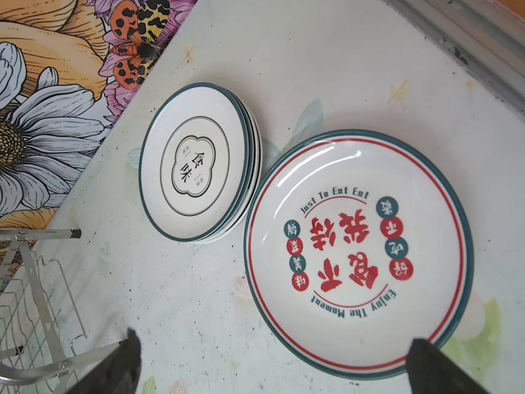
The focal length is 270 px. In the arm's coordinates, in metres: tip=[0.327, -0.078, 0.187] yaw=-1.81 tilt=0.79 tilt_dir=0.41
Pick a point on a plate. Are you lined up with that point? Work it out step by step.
Plate: at (359, 242)
Where the gripper would land if lowered straight down: (373, 283)
Offset right in the picture ≈ -0.010 m
Offset up in the picture ≈ 0.033 m
Picture right, in the arm's axes = (cos(yaw), sin(yaw)) = (cos(-1.81), sin(-1.81)) = (-0.237, -0.972)
Picture up, in the arm's axes = (-sin(yaw), cos(yaw)) = (0.972, -0.237)
Move = offset right · picture right + offset up · picture up = -0.010 · (-0.237, -0.972) + 0.033 · (0.972, -0.237) = (0.034, 0.002) m
Target = tip + move = (0.327, -0.078) + (0.034, 0.002) = (0.361, -0.076) m
Distance to move = √(0.034² + 0.002²) = 0.034 m
Lined up (within 0.02 m)? 0.034 ≥ 0.02, so no
